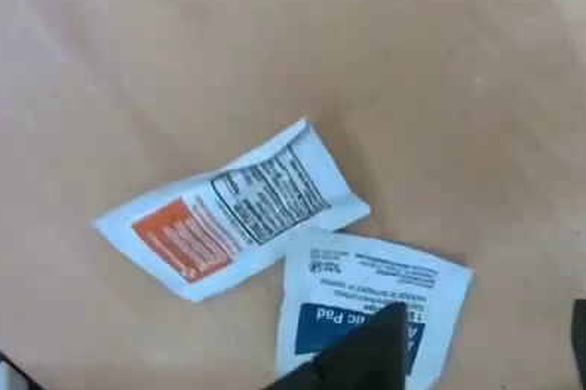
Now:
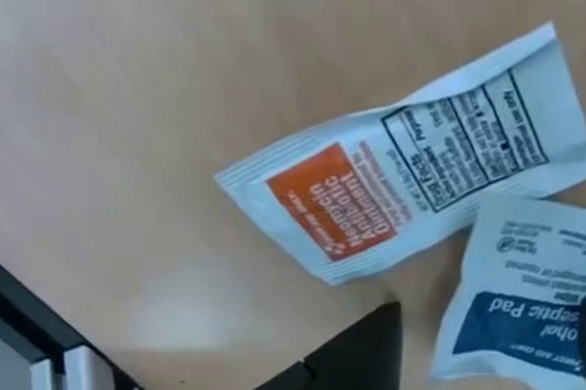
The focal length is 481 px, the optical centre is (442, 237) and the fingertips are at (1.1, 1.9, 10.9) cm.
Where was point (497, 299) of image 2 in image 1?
[320, 309]
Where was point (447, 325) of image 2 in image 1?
[283, 331]
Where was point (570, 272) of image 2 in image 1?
[371, 288]
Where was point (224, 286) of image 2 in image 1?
[112, 309]
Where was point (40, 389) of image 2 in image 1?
out of view
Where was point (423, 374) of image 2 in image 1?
[271, 370]
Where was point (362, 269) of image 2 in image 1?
[214, 289]
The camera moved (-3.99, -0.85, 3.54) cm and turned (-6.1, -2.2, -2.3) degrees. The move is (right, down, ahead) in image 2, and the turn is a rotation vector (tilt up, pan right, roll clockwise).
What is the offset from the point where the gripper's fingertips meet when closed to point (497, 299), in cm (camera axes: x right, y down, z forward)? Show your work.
In image 1: (320, 309)
Lens distortion: small
Corrected for the turn = (320, 309) rotated by (6.1, 2.2, 2.3) degrees = (339, 252)
Shift in x = 339 − 497 = -158 px
Pixels from centre = 339 − 442 = -103 px
Depth = (focal length × move right − pixels from centre × move ahead) / shift = (481 × (-3.99) − (-103) × 3.54) / (-158) = (-1919.19 − (-364.62)) / (-158) = -1554.57 / (-158) = 9.8 cm
Right of the camera = (x − centre x) × depth / focal length = (497 − 442) × 9.8 / 481 = 1.1 cm
Down from the camera = (y − centre y) × depth / focal length = (299 − 237) × 9.8 / 481 = 1.3 cm
From the fingertips = (right, down, depth) − fingertips = (1.1, 1.3, 9.8) − (1.1, 1.9, 10.9) = (0.0, -0.6, -1.1) cm
Is that point where the fingertips would close? yes
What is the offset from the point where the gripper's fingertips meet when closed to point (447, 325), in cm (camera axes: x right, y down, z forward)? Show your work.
In image 1: (283, 331)
Lens distortion: small
Corrected for the turn = (283, 331) rotated by (6.1, 2.2, 2.3) degrees = (303, 272)
Shift in x = 303 − 447 = -144 px
Pixels from centre = 303 − 442 = -139 px
Depth = (focal length × move right − pixels from centre × move ahead) / shift = (481 × (-3.99) − (-139) × 3.54) / (-144) = (-1919.19 − (-492.06)) / (-144) = -1427.13 / (-144) = 9.9 cm
Right of the camera = (x − centre x) × depth / focal length = (447 − 442) × 9.9 / 481 = 0.1 cm
Down from the camera = (y − centre y) × depth / focal length = (325 − 237) × 9.9 / 481 = 1.8 cm
From the fingertips = (right, down, depth) − fingertips = (0.1, 1.8, 9.9) − (1.1, 1.9, 10.9) = (-1.0, -0.1, -1.0) cm
Is that point where the fingertips would close? yes
